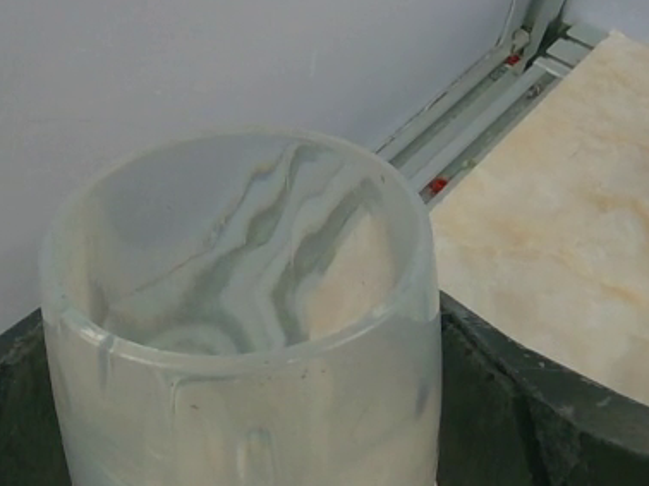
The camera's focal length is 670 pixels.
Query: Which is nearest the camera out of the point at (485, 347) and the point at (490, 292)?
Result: The point at (485, 347)
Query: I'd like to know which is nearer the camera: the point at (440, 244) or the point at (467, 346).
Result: The point at (467, 346)
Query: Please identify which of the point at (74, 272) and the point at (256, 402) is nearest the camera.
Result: The point at (256, 402)
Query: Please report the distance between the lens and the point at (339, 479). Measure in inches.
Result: 4.1 in
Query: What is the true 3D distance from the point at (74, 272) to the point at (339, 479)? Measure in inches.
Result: 2.4 in
